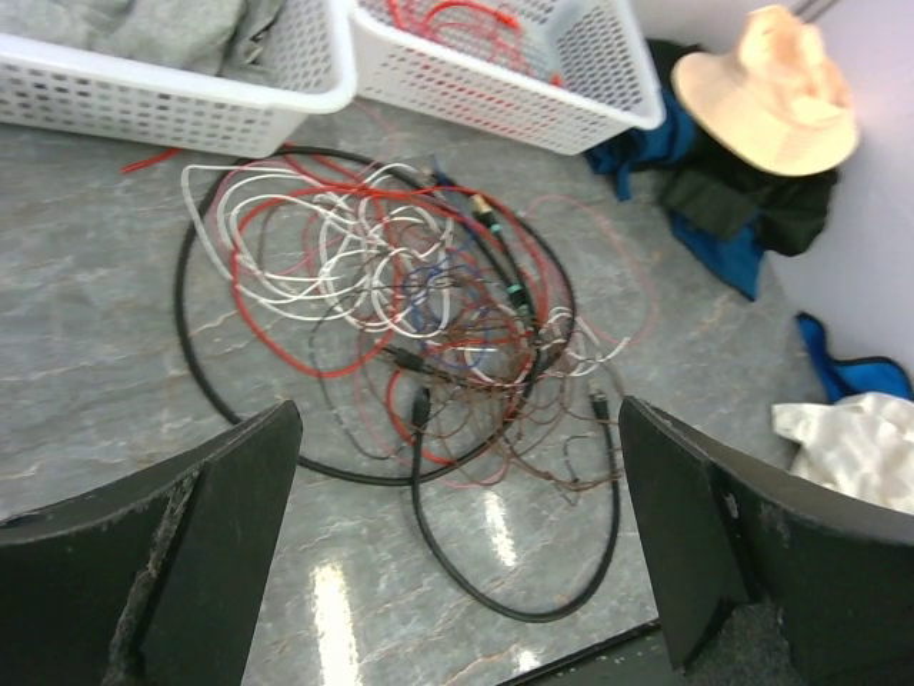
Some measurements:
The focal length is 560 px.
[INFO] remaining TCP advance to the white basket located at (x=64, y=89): 23.2 cm.
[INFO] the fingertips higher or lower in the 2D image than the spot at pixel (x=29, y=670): Higher.
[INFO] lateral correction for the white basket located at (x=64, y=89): Left.
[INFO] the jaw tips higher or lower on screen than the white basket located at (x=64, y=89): Lower.
